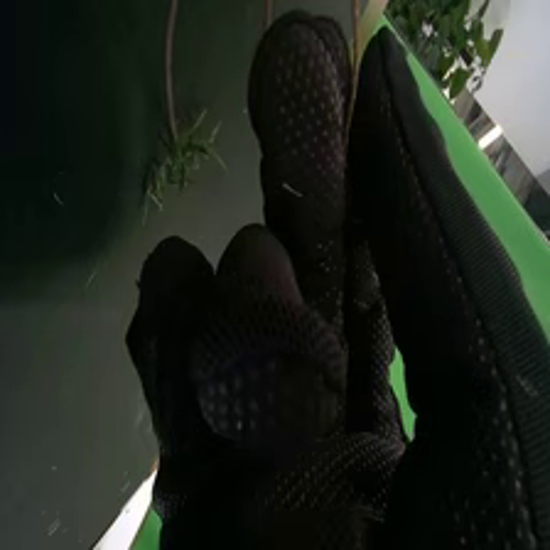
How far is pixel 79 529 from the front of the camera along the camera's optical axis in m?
0.19

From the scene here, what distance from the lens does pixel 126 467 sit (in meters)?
0.23

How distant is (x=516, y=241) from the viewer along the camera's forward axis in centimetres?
121.8

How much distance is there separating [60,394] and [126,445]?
0.10 meters

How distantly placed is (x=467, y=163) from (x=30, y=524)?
4.902 feet

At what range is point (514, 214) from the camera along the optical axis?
4.008 ft

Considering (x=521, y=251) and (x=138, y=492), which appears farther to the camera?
(x=521, y=251)

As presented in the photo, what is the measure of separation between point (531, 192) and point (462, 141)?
2924mm

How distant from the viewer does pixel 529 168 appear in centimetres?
322.6

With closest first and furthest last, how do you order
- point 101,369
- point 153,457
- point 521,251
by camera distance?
point 101,369, point 153,457, point 521,251

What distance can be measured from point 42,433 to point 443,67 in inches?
133.74

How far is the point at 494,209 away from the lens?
1.22 metres

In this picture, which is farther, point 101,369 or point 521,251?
point 521,251

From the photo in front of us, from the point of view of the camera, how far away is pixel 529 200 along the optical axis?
320.8cm

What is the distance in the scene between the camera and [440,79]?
2.76 meters

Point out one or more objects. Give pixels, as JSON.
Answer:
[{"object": "thin stem", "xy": [354, 62]}]

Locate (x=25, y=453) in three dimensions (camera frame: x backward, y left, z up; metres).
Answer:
(-0.112, 0.102, -0.041)

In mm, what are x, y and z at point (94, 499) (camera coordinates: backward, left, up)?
(-192, 128, -89)
